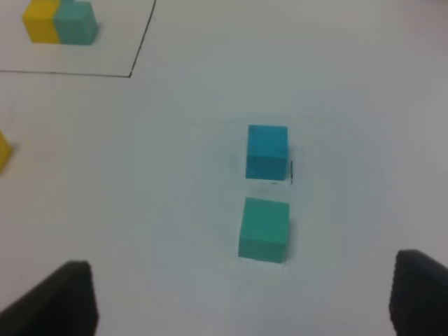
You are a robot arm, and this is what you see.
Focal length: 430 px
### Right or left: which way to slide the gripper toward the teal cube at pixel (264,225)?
right

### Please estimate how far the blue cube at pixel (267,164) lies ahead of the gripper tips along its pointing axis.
approx. 29.1 cm

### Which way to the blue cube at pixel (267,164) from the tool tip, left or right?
right

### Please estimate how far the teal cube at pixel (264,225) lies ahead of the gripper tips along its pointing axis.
approx. 22.0 cm

